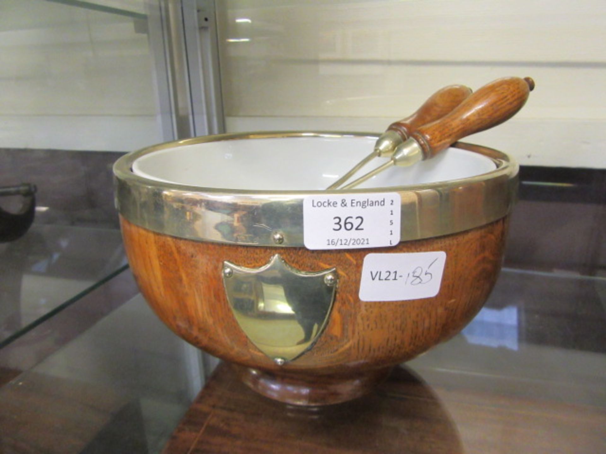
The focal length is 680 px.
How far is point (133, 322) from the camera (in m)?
0.564
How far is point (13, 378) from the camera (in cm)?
46.9
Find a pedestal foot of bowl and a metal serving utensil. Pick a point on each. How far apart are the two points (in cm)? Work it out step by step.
Pedestal foot of bowl: at (311, 386), depth ~ 40.9 cm
Metal serving utensil: at (459, 123), depth ~ 42.2 cm
Gap in the image plane ~ 18.4 cm
Depth gap = 42.2 - 40.9 = 1.3 cm
Total distance = sqrt(gap in the image plane**2 + depth gap**2) = sqrt(18.4**2 + 1.3**2) = 18.4 cm
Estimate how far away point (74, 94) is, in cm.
55.1
